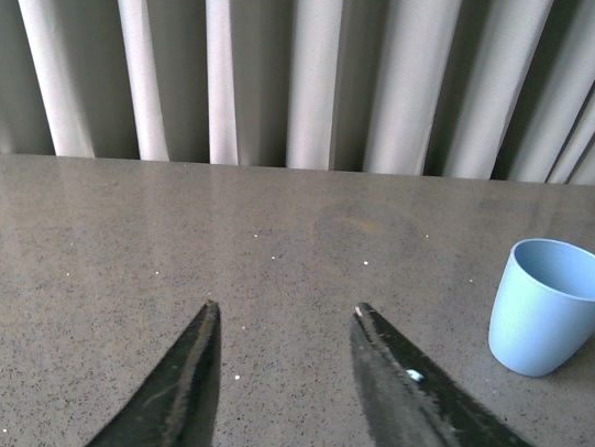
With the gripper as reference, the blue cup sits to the right.
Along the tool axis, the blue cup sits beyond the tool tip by 7.0in.
